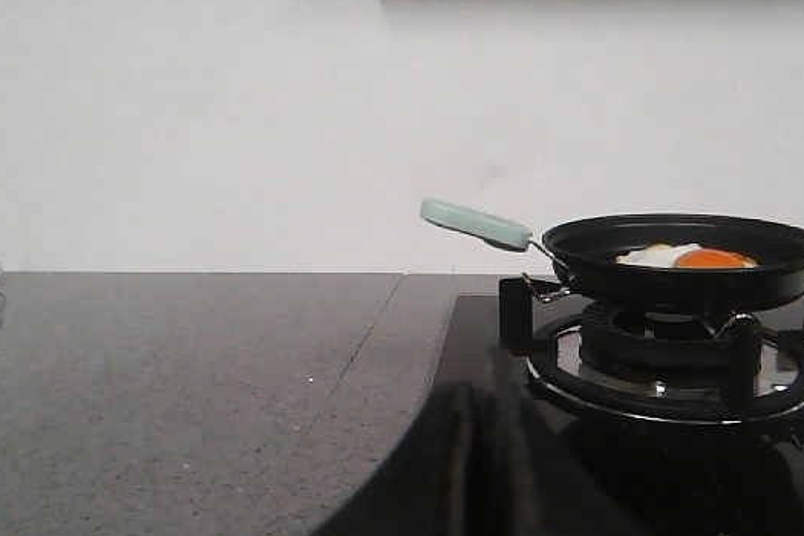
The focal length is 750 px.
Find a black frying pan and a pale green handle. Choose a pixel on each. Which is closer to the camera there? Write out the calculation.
Black frying pan: pixel (608, 235), depth ≈ 52.6 cm
Pale green handle: pixel (512, 238), depth ≈ 41.0 cm
Depths: 41.0 < 52.6
Closer: pale green handle
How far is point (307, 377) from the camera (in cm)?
48.2
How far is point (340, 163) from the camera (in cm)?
74.0
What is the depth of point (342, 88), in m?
0.721
